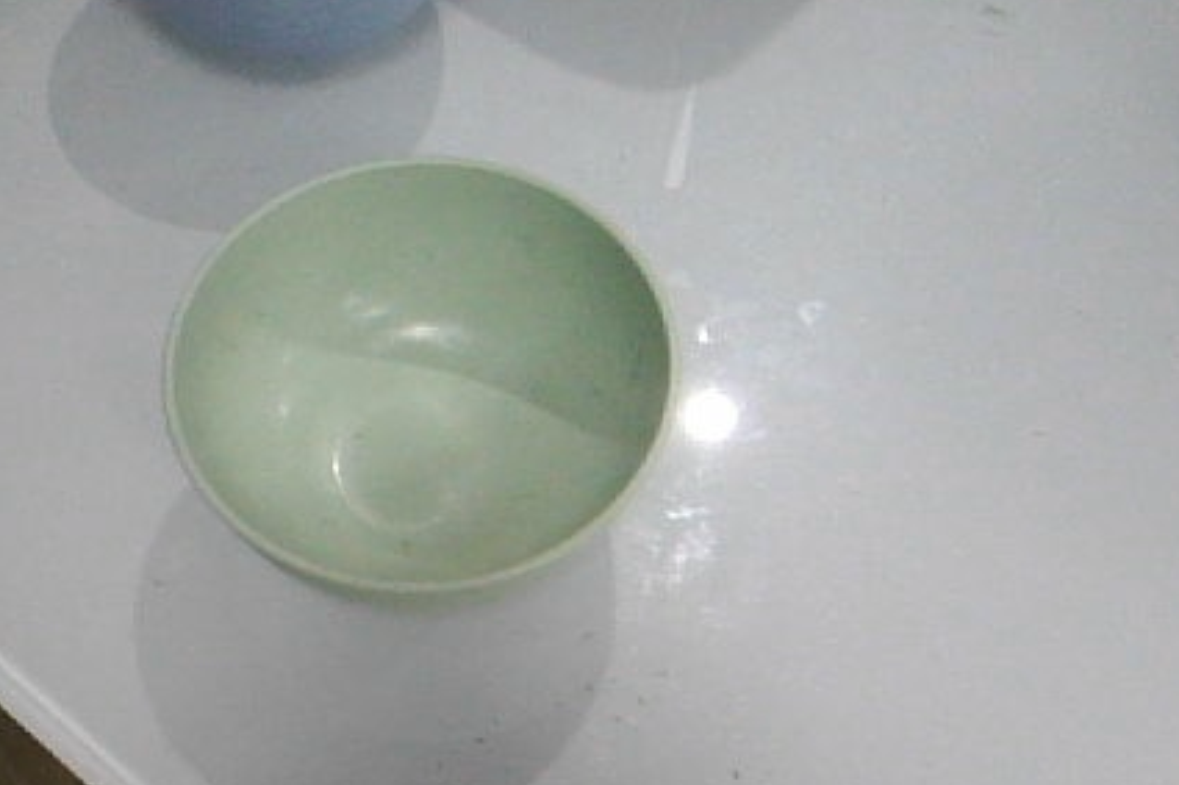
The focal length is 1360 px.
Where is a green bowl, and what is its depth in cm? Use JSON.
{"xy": [420, 350], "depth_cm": 42.0}
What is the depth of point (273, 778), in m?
0.37
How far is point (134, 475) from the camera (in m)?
0.41
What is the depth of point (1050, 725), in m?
0.37
